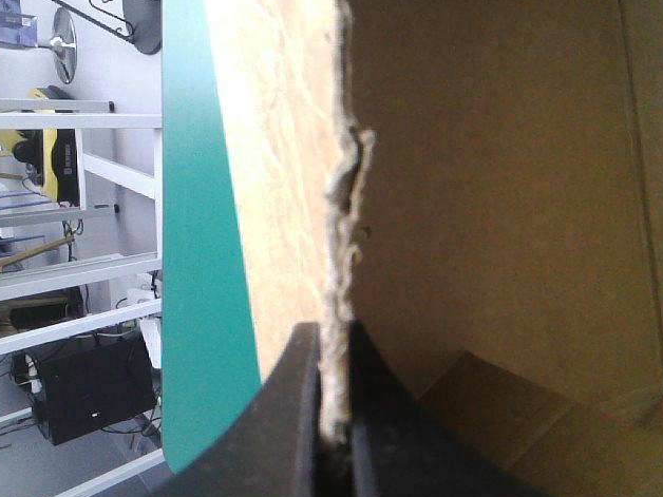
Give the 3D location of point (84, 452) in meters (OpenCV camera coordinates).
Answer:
(-1.339, 1.106, 2.908)

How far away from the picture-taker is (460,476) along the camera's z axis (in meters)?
0.063

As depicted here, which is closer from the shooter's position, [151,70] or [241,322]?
[241,322]

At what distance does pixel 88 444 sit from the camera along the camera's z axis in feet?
9.698

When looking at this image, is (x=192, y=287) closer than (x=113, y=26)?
Yes

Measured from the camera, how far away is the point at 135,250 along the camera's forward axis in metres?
3.138

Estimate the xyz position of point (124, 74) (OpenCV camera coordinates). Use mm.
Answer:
(-1201, -1011, 2986)

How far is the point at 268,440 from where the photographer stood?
7.4 centimetres

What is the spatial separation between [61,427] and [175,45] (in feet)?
7.993

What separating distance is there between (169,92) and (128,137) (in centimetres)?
250.3

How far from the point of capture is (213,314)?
0.576 metres

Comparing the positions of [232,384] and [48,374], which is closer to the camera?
[232,384]

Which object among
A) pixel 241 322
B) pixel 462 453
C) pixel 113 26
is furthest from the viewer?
pixel 113 26

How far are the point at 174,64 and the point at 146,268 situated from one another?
6.843ft

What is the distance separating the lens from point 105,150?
3.130 m

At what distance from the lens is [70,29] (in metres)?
3.453

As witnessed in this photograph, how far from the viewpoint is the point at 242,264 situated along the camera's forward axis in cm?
50.8

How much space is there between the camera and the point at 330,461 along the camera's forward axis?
0.085 metres

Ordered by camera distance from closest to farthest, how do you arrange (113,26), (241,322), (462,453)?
(462,453) → (241,322) → (113,26)

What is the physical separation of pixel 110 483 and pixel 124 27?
2342 mm

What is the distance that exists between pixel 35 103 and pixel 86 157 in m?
0.568

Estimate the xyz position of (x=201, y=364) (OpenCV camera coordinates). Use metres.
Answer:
(-0.154, 0.137, 0.623)

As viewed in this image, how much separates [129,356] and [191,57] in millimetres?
2402
